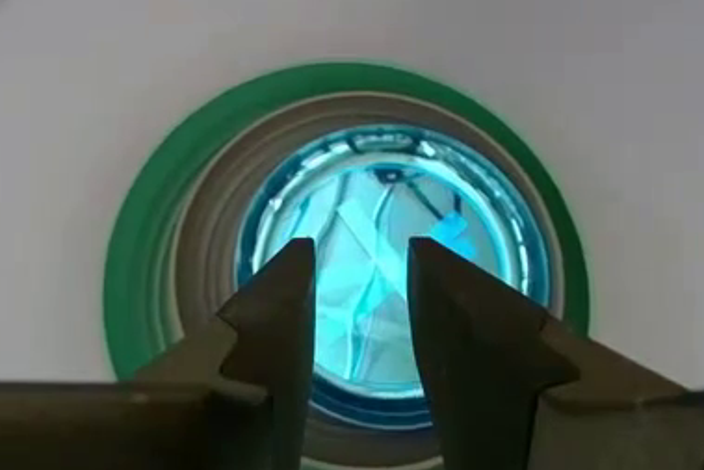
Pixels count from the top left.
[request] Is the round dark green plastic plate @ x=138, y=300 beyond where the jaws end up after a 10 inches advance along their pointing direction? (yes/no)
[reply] No
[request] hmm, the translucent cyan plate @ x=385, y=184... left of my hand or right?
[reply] Right
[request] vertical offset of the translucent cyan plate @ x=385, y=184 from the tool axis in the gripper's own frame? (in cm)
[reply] Down 7.3 centimeters
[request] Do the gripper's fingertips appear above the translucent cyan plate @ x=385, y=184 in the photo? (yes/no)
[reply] No
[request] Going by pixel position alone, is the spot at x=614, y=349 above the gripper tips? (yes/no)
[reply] No
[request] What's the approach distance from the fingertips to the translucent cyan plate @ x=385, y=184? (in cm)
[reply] About 21.1 centimeters
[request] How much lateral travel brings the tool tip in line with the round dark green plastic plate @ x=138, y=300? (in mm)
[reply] Left 97 millimeters
